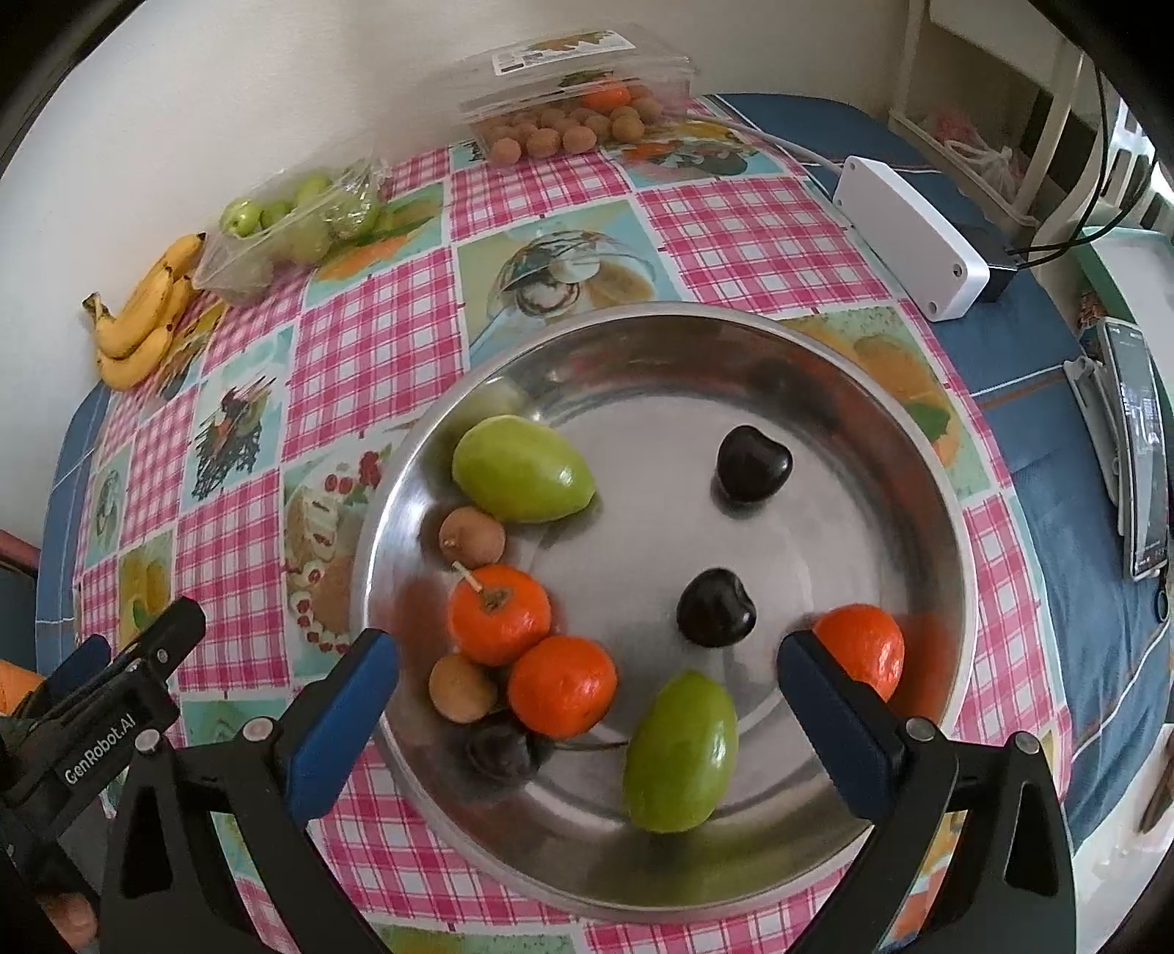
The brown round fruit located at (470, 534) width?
0.026 meters
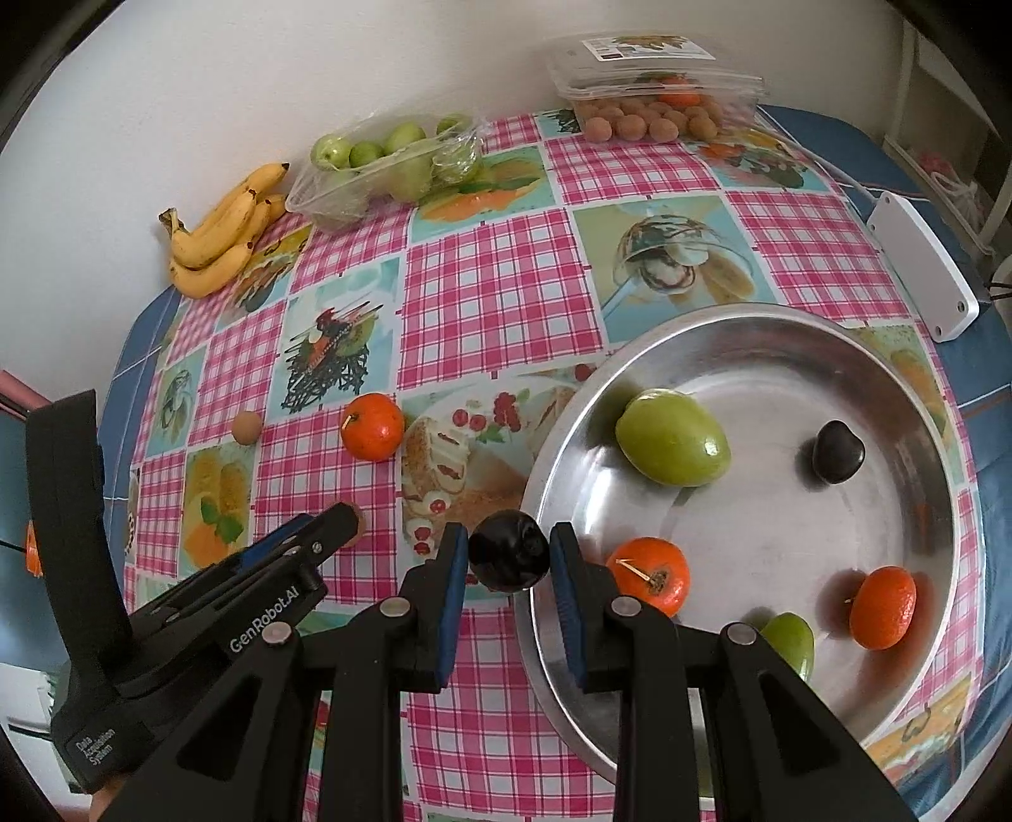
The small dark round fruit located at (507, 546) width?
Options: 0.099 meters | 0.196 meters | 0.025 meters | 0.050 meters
0.025 meters
